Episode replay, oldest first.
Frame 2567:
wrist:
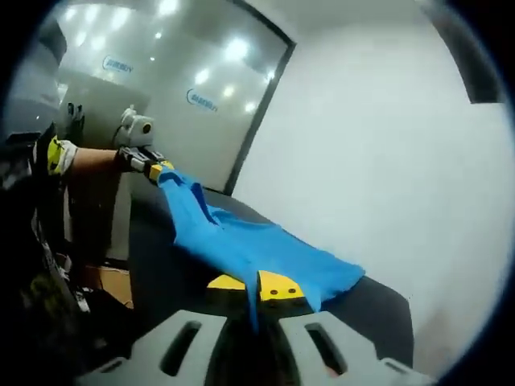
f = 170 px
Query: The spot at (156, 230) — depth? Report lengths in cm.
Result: 30.9 centimeters.
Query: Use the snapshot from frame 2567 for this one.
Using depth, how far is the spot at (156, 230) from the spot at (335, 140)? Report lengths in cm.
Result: Estimated: 82.8 centimeters.
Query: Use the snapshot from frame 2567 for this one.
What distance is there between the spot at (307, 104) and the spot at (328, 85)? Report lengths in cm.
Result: Roughly 19.5 centimeters.
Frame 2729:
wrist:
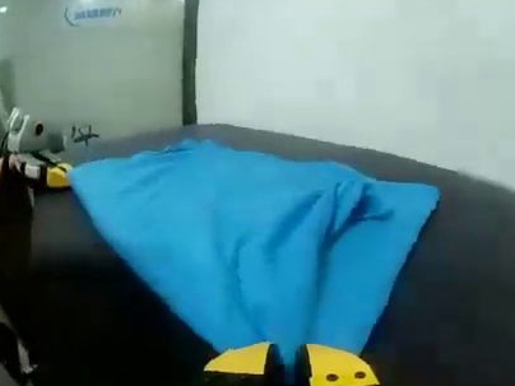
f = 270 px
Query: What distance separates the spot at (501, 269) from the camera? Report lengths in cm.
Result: Close to 16.0 centimeters.
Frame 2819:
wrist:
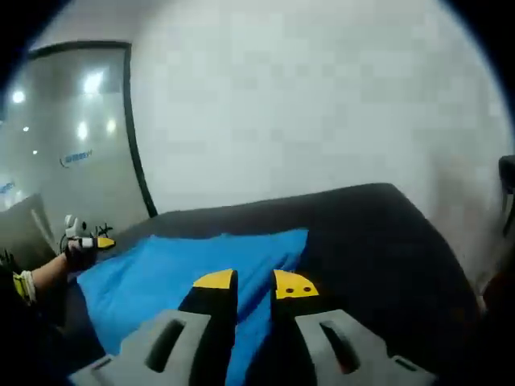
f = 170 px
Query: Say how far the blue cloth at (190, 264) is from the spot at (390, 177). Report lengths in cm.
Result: About 56.8 centimeters, straight-line.
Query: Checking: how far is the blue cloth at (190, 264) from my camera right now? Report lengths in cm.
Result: It's 26.8 centimeters away.
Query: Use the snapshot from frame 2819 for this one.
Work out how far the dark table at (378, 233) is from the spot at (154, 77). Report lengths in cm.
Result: Straight line: 117.3 centimeters.
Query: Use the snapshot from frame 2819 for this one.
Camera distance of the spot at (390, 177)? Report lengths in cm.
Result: Maybe 39.7 centimeters.
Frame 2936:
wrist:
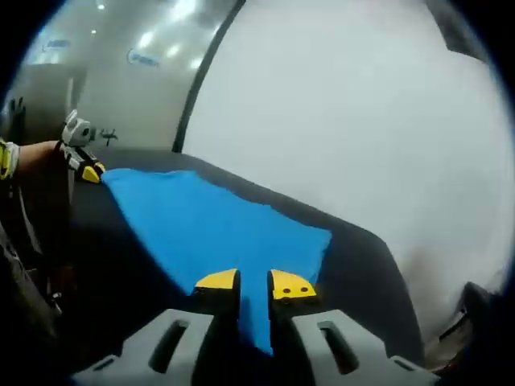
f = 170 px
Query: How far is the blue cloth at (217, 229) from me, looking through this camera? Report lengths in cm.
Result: Approximately 26.5 centimeters.
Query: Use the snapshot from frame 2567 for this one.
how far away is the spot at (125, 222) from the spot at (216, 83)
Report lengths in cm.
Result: roughly 114.0 centimeters
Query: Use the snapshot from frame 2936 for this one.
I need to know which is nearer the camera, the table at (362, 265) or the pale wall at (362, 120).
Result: The table, I think.
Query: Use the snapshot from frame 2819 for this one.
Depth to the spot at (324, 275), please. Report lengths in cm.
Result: Roughly 17.0 centimeters from the viewpoint.
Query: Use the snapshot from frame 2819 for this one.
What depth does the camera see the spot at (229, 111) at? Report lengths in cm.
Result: Around 56.8 centimeters.
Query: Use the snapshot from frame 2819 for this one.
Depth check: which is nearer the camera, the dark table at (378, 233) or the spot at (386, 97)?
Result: That's the dark table at (378, 233).
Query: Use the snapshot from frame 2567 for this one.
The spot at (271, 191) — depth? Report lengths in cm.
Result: It's about 99.1 centimeters away.
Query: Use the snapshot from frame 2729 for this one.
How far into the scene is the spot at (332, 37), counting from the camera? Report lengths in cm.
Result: Looks like 62.8 centimeters.
